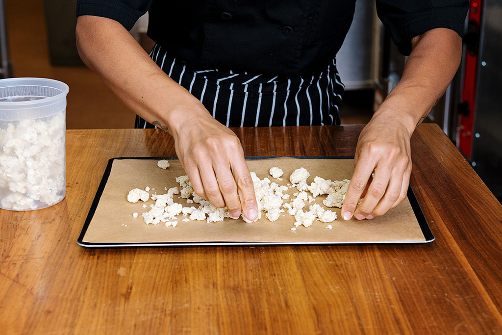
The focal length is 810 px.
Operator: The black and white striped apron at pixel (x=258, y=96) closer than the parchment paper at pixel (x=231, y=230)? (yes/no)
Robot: No
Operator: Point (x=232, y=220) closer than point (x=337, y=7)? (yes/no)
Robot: Yes
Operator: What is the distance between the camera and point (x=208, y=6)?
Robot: About 128 centimeters
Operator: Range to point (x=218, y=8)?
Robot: About 128 centimeters
